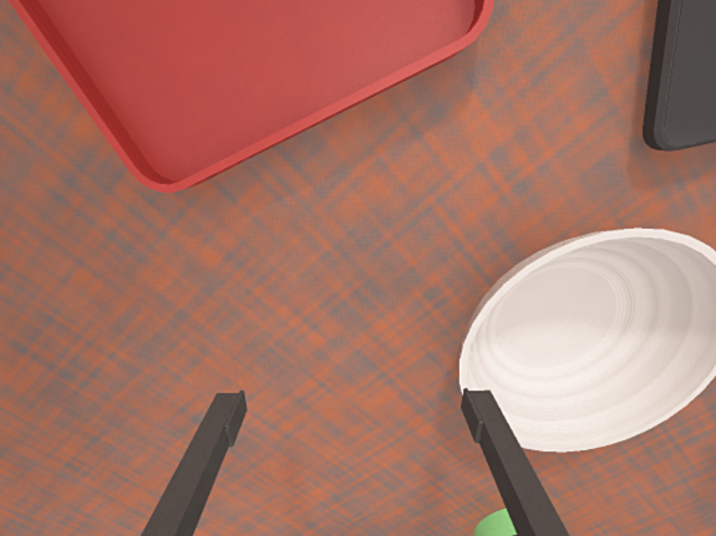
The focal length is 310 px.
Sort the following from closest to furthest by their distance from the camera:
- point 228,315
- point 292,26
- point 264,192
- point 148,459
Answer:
1. point 292,26
2. point 264,192
3. point 228,315
4. point 148,459

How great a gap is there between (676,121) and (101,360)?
272 millimetres

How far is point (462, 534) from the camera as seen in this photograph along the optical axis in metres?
0.23

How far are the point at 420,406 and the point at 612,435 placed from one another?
8.9 cm

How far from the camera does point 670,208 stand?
134mm

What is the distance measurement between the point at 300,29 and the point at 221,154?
2.07 inches

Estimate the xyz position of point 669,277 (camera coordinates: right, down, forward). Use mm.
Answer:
(128, 4, 129)

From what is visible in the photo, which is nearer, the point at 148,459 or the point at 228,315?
the point at 228,315

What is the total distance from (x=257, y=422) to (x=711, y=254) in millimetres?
217

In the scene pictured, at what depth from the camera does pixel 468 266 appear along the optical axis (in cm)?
14.4

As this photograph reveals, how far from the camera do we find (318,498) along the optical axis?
21.0cm

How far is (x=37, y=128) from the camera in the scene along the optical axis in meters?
0.12

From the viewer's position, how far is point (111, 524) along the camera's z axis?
0.716 feet

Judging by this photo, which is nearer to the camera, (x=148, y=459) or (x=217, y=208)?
(x=217, y=208)

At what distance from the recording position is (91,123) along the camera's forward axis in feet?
0.39

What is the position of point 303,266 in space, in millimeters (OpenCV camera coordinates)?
(-25, -1, 143)

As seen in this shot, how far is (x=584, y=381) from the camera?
0.16m
